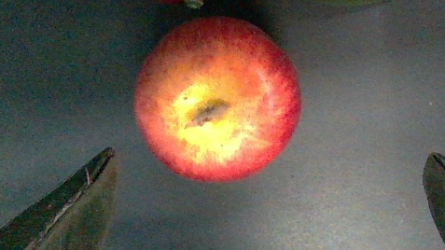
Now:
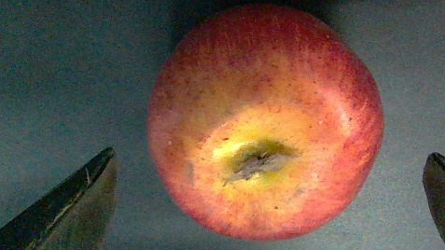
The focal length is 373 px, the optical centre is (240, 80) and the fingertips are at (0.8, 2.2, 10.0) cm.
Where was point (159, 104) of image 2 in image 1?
[141, 81]
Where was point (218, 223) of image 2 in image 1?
[183, 162]
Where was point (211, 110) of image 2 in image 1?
[175, 79]
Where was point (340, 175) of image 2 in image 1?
[263, 120]
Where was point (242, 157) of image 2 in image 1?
[196, 110]
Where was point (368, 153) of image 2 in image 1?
[284, 107]
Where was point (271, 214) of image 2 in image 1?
[219, 151]
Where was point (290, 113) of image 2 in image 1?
[226, 77]
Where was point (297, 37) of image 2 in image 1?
[231, 31]
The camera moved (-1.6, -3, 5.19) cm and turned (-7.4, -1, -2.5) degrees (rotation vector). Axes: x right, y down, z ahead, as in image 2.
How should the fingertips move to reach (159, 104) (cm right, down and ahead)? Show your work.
Same point in image 1: (141, 81)
Lens distortion: small
Corrected for the turn = (141, 81) rotated by (7.4, 1, 2.5) degrees = (148, 28)
Parallax in y = 28 - 104 = -76 px
Pixels from centre = 28 - 80 = -52 px
Depth = (focal length * move down - pixels from centre * move ahead) / parallax = (373 * (-3) - (-52) * 5.19) / (-76) = (-1119 - (-269.88)) / (-76) = -849.12 / (-76) = 11.2 cm
Right of the camera = (x - centre x) * depth / focal length = (159 - 240) * 11.2 / 373 = -2.4 cm
Down from the camera = (y - centre y) * depth / focal length = (104 - 80) * 11.2 / 373 = 0.7 cm
Offset = (right, down, depth) - fingertips = (-2.4, 0.7, 11.2) - (0.8, 2.2, 10.0) = (-3.2, -1.5, 1.2) cm
Between the fingers? no
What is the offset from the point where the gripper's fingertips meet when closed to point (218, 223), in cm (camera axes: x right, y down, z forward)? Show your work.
Same point in image 1: (183, 162)
Lens distortion: small
Corrected for the turn = (183, 162) rotated by (7.4, 1, 2.5) degrees = (188, 110)
Parallax in y = 110 - 223 = -113 px
Pixels from centre = 110 - 80 = 30 px
Depth = (focal length * move down - pixels from centre * move ahead) / parallax = (373 * (-3) - 30 * 5.19) / (-113) = (-1119 - 155.7) / (-113) = -1274.7 / (-113) = 11.3 cm
Right of the camera = (x - centre x) * depth / focal length = (218 - 240) * 11.3 / 373 = -0.7 cm
Down from the camera = (y - centre y) * depth / focal length = (223 - 80) * 11.3 / 373 = 4.3 cm
Offset = (right, down, depth) - fingertips = (-0.7, 4.3, 11.3) - (0.8, 2.2, 10.0) = (-1.5, 2.1, 1.3) cm
Between the fingers? no
